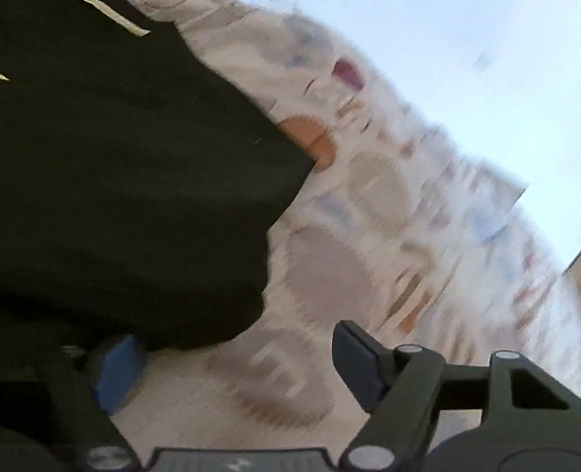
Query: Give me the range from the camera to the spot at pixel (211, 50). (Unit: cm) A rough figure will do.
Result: 40 centimetres
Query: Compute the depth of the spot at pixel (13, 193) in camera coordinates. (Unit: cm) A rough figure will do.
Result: 14 centimetres
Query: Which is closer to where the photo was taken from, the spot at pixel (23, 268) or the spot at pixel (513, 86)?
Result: the spot at pixel (23, 268)
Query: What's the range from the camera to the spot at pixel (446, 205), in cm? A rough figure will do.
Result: 43 centimetres
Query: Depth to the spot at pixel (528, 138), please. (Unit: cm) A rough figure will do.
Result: 114 centimetres
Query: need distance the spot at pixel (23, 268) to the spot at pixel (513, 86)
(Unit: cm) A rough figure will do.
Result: 129 centimetres
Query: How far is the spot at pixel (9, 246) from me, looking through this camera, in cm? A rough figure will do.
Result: 12 centimetres
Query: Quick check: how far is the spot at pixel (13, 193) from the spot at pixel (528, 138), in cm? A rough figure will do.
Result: 130 centimetres
